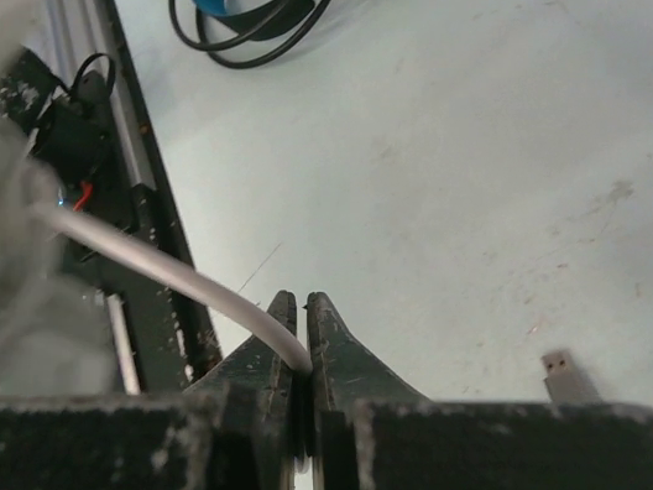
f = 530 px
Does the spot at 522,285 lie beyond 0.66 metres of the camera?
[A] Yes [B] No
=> B
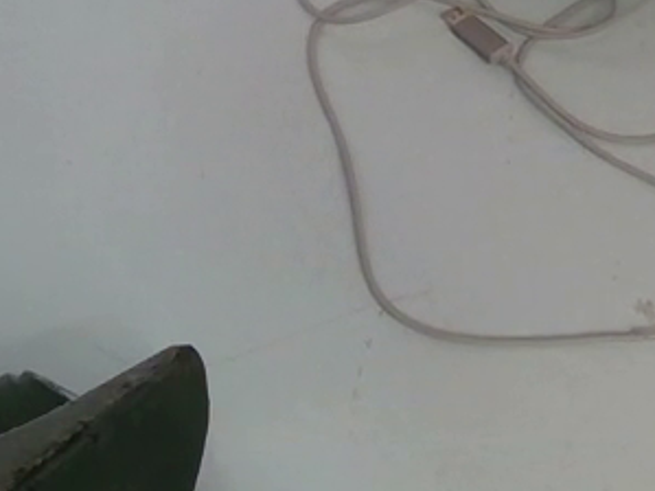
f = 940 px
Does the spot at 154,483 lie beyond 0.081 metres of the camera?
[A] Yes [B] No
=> A
